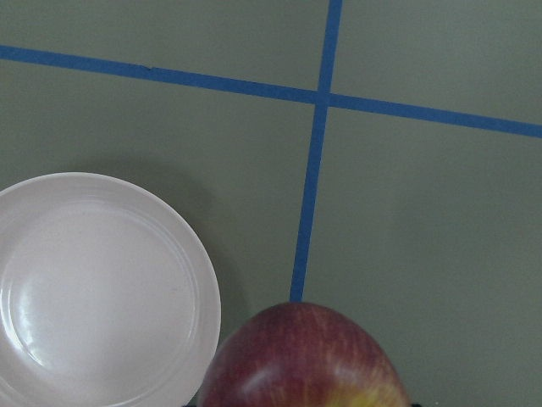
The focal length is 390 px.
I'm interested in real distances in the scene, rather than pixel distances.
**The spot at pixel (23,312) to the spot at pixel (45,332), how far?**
That's roughly 2.3 centimeters.

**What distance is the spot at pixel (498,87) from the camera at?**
Somewhere near 31.6 centimeters.

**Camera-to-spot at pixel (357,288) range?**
Close to 32.1 centimeters.

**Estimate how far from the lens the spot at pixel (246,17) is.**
About 30.3 centimeters from the camera.

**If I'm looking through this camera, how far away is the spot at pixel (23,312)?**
Roughly 30.1 centimeters from the viewpoint.

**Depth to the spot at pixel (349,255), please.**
Somewhere near 31.9 centimeters.

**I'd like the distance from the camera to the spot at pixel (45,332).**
30.4 centimeters.

